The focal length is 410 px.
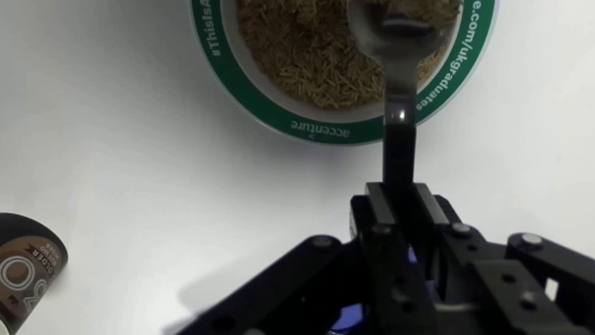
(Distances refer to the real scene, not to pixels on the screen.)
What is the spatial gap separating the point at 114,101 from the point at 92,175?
0.271 ft

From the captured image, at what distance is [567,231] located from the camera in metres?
0.345

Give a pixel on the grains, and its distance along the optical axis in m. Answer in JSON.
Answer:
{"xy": [324, 72], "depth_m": 0.249}

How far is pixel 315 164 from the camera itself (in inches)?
13.17

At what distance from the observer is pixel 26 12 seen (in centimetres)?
29.0

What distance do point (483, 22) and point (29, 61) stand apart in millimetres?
310

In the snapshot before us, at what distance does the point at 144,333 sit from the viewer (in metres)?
0.501

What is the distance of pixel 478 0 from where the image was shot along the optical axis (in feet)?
0.671

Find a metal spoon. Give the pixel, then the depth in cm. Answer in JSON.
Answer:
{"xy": [400, 89], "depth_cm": 15.3}

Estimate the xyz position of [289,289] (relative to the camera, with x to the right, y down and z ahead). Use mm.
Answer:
(-2, 30, 100)

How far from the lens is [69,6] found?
28.4cm

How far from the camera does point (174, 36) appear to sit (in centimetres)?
28.8

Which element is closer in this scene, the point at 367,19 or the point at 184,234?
the point at 367,19

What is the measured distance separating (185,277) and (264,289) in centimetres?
35.9

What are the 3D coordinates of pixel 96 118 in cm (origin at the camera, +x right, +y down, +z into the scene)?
(-15.8, -3.9, 33.3)

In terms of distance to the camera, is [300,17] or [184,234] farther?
[184,234]

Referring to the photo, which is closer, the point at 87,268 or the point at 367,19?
the point at 367,19

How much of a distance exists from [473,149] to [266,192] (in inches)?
6.80

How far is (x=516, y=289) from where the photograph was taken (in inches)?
3.48
